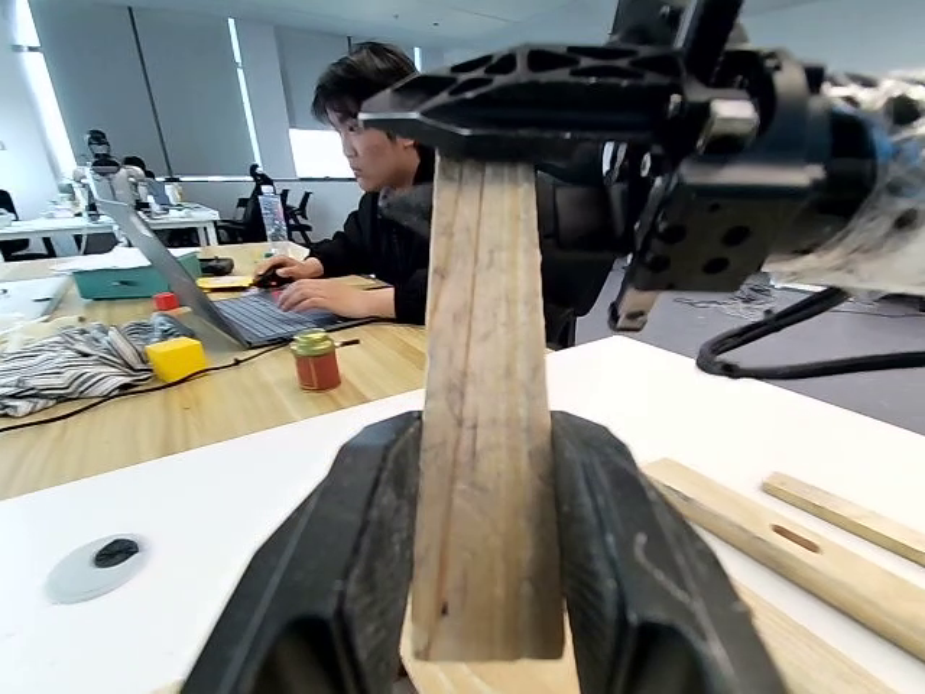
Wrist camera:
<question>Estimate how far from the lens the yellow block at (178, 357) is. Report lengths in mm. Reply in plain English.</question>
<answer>From where the picture was taken, the yellow block at (178, 357) is about 570 millimeters away.</answer>
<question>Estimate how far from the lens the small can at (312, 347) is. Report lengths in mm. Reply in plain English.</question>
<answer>From where the picture was taken, the small can at (312, 347) is about 541 millimeters away.</answer>
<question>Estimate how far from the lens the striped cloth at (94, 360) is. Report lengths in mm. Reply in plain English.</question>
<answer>From where the picture was taken, the striped cloth at (94, 360) is about 553 millimeters away.</answer>
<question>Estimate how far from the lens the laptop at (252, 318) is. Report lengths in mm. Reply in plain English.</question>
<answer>From where the picture was taken, the laptop at (252, 318) is about 786 millimeters away.</answer>
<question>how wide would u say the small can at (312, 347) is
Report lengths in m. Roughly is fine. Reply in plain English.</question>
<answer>The span of the small can at (312, 347) from edge to edge is 0.05 meters.</answer>
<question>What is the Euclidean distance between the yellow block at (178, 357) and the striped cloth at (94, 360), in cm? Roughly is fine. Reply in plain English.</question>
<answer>A string stretched from the yellow block at (178, 357) to the striped cloth at (94, 360) would measure 10 centimeters.</answer>
